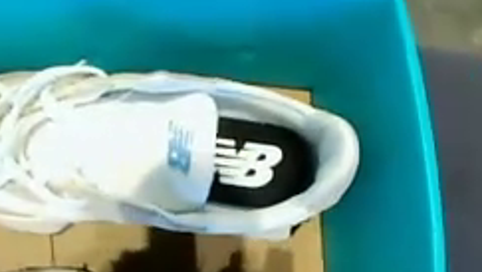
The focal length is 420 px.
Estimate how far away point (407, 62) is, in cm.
22.3
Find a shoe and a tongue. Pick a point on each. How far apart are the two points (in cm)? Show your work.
Shoe: at (54, 147), depth: about 20.0 cm
Tongue: at (143, 147), depth: about 20.5 cm
Offset across the image: about 4.7 cm
Depth offset = 20.5 - 20.0 = 0.5 cm
Total distance = sqrt(offset across the image^2 + depth offset^2) = sqrt(4.7^2 + 0.5^2) = 4.7 cm
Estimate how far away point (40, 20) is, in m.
0.22
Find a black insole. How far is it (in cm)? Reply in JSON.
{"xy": [266, 163], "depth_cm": 26.2}
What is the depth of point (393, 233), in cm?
23.8
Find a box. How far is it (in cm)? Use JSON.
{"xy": [258, 22], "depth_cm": 25.3}
